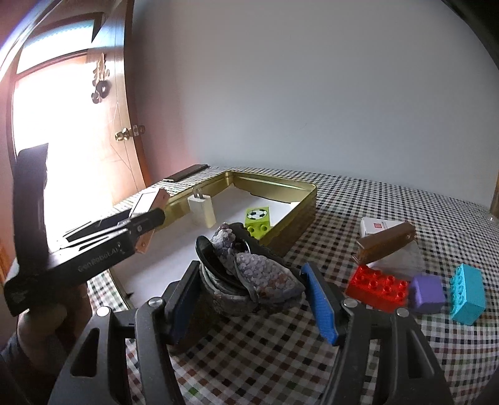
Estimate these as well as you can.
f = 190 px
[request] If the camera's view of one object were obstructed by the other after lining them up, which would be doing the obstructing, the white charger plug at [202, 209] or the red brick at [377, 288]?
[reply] The red brick
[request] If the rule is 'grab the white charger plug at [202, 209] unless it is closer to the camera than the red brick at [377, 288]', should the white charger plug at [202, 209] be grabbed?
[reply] Yes
